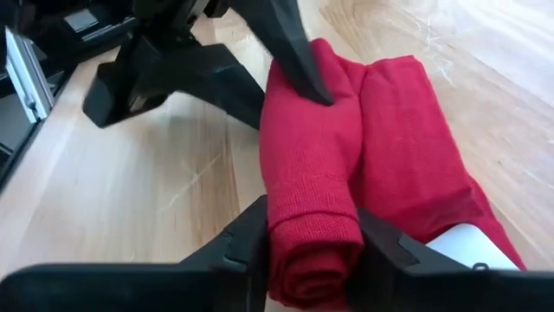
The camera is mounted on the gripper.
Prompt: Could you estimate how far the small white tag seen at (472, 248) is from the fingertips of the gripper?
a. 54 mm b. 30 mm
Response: a

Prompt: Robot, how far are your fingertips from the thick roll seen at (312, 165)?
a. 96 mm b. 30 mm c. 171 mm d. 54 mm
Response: b

